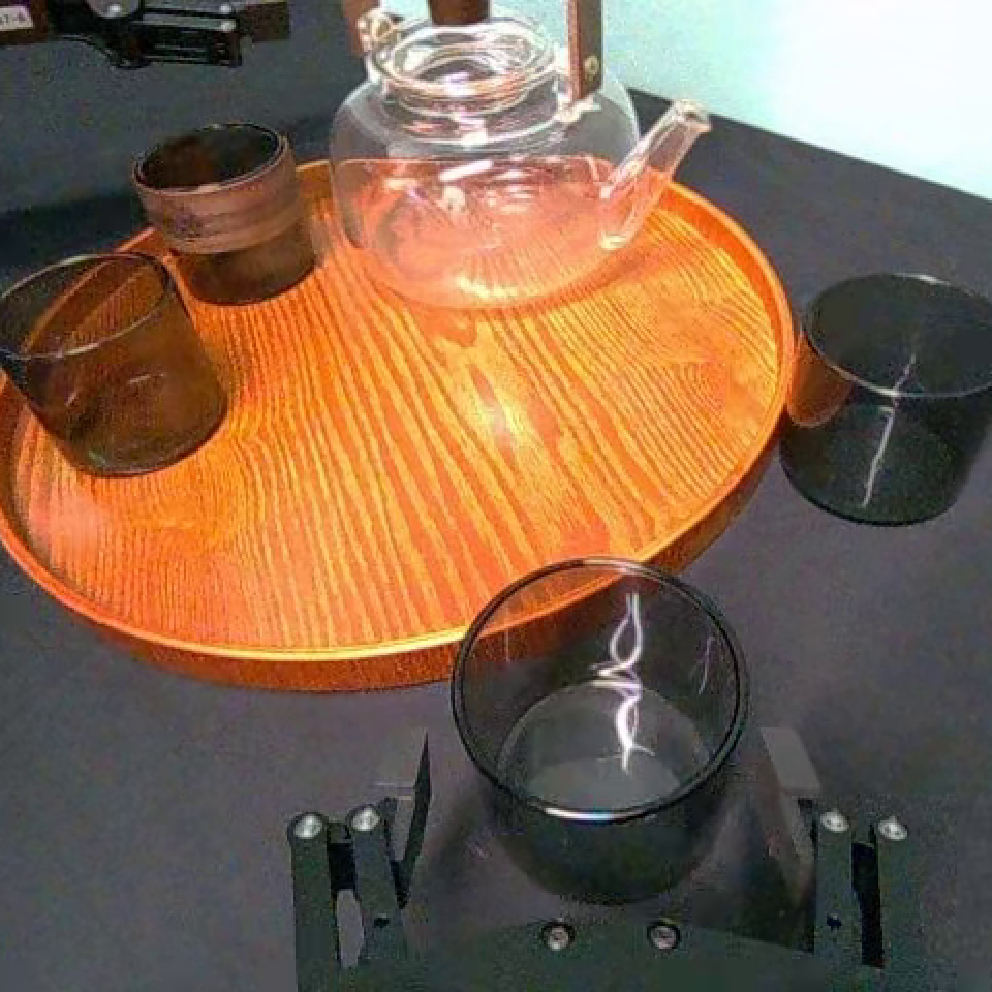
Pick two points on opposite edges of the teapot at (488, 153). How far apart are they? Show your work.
Actual size ≈ 15.4 cm
Endpoints: (329, 153), (685, 153)
Apparent size = 685 - 329 = 356 px
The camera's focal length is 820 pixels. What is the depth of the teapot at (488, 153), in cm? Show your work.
Distance = focal length * actual size / apparent size = 820 * 15.4 / 356 = 35.5 cm
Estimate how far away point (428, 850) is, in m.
0.212
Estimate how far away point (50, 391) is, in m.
0.277
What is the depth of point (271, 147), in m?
0.380
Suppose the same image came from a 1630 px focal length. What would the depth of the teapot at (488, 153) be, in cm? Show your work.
Distance = focal length * actual size / apparent size = 1630 * 15.4 / 356 = 70.5 cm
